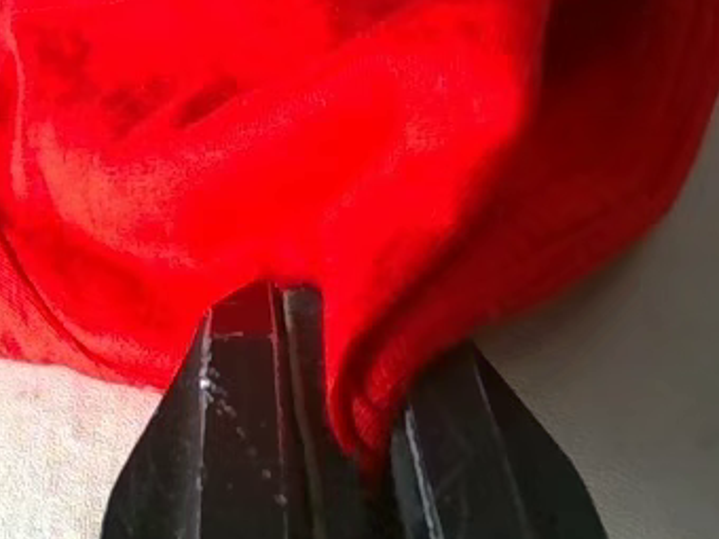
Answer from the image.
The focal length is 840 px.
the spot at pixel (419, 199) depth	7.4 cm
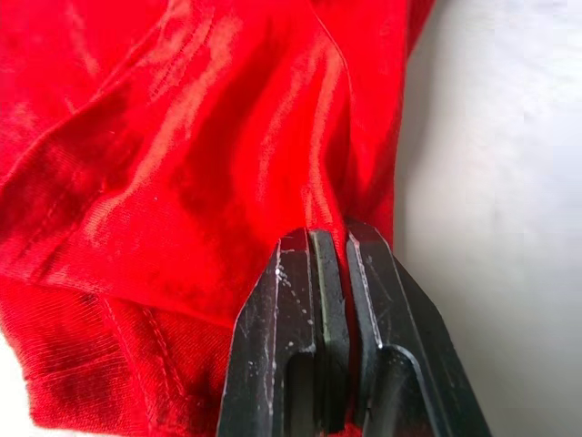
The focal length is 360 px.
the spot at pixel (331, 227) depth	8.1 cm
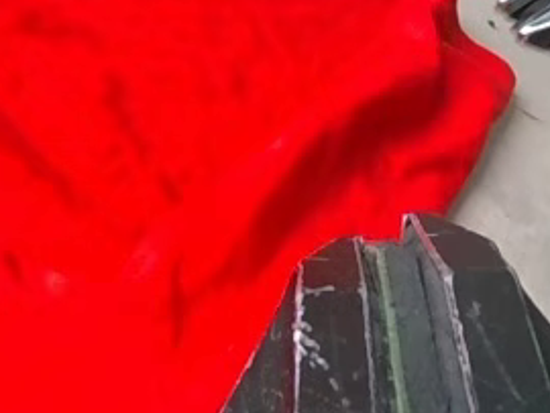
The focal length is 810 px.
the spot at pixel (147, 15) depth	25.5 cm
